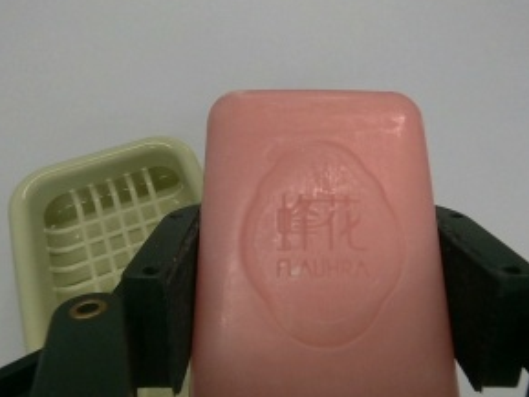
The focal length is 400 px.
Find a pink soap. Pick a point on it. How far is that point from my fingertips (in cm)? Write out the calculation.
Where the fingertips would meet: at (303, 237), depth ≈ 11.4 cm
Pink soap: at (324, 344), depth ≈ 6.6 cm
Ahead = object depth - fingertip depth = 6.6 - 11.4 = -4.8 cm
Right of the fingertips ≈ 0.0 cm
Down from the fingertips ≈ 1.5 cm
Distance = √(ahead² + right² + down²) = √((-4.8)² + 0.0² + 1.5²) = 5.0 cm
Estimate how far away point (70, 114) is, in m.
0.24
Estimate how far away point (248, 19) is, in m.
0.29
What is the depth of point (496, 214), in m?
0.22
